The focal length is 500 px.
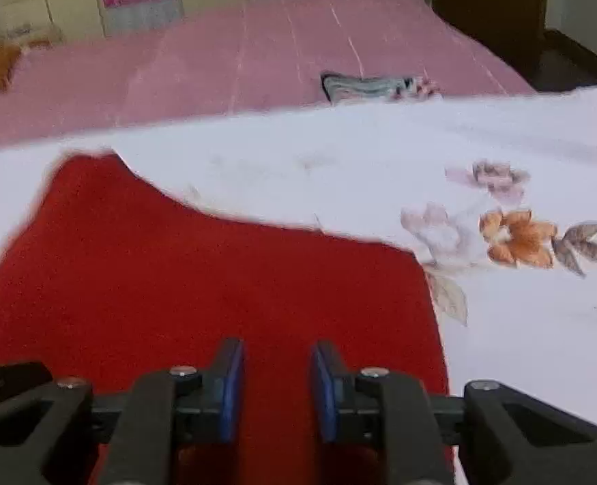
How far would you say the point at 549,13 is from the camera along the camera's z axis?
278.7cm

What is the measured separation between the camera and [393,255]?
248 mm

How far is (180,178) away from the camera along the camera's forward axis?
36.5 cm

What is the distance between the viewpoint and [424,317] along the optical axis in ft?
0.70

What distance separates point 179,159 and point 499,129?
0.853 feet

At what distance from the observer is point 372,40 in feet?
4.47

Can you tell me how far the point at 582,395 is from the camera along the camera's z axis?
0.656 ft

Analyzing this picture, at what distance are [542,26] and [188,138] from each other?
10.586ft

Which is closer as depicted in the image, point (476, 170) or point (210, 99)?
point (476, 170)

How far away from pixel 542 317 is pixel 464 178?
131 mm

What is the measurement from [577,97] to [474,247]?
26.3 cm

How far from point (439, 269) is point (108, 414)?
221 mm

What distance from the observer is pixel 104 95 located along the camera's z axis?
1.32 m

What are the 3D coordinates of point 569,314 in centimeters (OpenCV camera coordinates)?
(14.2, 3.8, 23.7)

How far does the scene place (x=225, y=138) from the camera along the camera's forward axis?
0.41 m

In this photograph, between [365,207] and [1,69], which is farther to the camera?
[1,69]

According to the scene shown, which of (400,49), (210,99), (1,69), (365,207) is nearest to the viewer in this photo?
(365,207)

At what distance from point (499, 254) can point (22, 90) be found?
165.0 cm

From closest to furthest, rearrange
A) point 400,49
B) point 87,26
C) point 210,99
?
point 210,99, point 400,49, point 87,26

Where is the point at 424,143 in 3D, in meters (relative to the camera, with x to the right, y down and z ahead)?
(0.097, -0.076, 0.378)

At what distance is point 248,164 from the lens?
1.224 feet

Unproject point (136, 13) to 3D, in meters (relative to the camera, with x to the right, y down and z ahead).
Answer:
(-0.786, -1.122, 2.221)

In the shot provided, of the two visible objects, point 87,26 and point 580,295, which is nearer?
point 580,295
